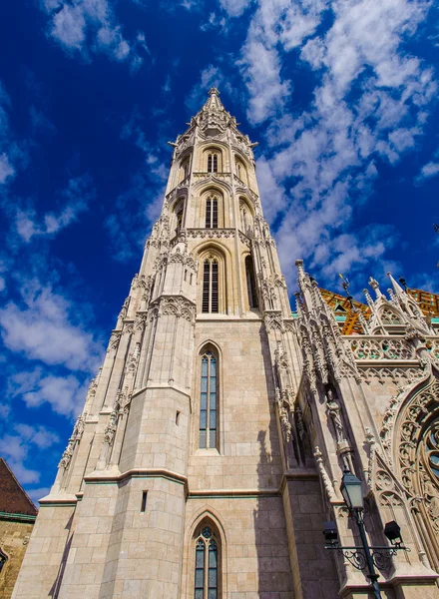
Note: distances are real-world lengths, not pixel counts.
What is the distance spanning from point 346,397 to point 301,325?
3.33 meters

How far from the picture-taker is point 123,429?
12039mm

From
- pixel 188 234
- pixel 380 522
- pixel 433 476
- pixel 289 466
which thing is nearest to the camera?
pixel 380 522

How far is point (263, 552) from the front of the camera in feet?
34.3

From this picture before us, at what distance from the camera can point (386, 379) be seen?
1095cm

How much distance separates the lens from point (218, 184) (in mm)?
26172

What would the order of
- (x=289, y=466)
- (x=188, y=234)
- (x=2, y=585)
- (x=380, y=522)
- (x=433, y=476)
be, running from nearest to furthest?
(x=380, y=522) < (x=433, y=476) < (x=289, y=466) < (x=2, y=585) < (x=188, y=234)

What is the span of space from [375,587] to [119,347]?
41.9 ft

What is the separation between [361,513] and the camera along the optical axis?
24.6 ft

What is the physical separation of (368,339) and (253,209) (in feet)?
52.1

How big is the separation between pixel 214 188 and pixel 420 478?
21.4m

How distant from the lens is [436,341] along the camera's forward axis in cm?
1252

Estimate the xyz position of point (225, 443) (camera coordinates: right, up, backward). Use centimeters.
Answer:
(22, -488, -1303)

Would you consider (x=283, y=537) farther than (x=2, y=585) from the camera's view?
No

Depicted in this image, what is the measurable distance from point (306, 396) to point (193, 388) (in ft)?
16.2

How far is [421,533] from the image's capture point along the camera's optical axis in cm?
834

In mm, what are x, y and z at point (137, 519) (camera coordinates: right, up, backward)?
(-2050, -5479, -9578)

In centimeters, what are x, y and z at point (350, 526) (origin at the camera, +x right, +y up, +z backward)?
(269, -465, -788)

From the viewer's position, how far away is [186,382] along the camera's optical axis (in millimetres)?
13531

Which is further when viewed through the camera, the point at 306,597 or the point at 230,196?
the point at 230,196

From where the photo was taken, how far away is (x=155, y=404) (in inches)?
476

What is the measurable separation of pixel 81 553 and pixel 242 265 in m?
14.7
